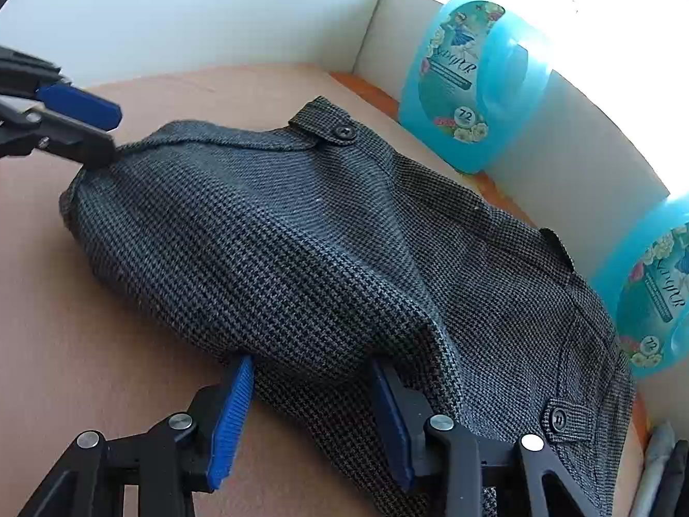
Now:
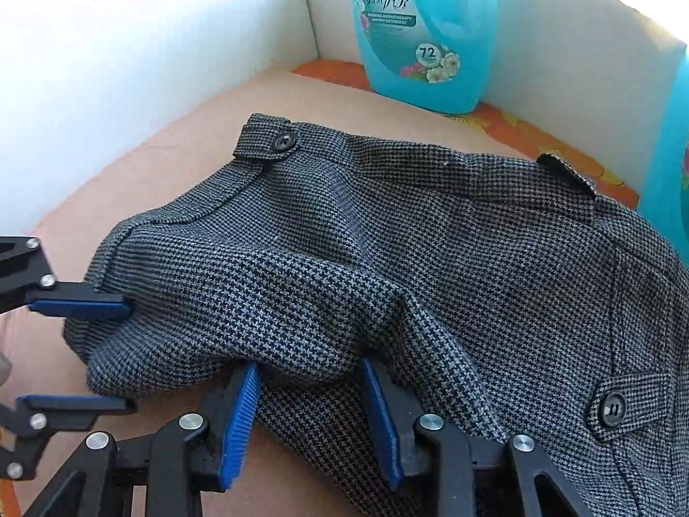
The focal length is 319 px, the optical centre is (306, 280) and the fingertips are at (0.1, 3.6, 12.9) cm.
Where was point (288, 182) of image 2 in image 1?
[339, 167]
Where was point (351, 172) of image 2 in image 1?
[393, 183]
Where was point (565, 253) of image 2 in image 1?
[544, 301]
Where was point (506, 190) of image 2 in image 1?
[514, 244]
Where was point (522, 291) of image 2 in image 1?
[512, 317]
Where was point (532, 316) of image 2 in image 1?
[512, 338]
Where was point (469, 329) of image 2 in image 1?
[471, 334]
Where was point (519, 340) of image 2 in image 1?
[500, 353]
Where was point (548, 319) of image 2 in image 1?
[521, 344]
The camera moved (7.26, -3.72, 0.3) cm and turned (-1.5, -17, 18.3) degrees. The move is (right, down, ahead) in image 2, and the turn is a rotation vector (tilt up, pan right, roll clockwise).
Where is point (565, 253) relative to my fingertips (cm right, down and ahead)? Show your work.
Match in image 1: (544, 301)
Lens distortion: too large to triangulate
Depth: about 11.0 cm
Right of the camera: about 11.9 cm
Down from the camera: about -1.2 cm
Offset = (right, down, depth) - fingertips = (11.9, -1.2, 11.0) - (0.1, 3.6, 12.9) = (11.8, -4.8, -1.9) cm
Would closing now pinch that exact spot? no
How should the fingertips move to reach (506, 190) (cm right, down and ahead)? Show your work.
Match in image 1: (514, 244)
Lens distortion: too large to triangulate
Depth: about 13.3 cm
Right of the camera: about 10.1 cm
Down from the camera: about -4.6 cm
Offset = (right, down, depth) - fingertips = (10.1, -4.6, 13.3) - (0.1, 3.6, 12.9) = (10.0, -8.2, 0.4) cm
Would closing now pinch that exact spot? no
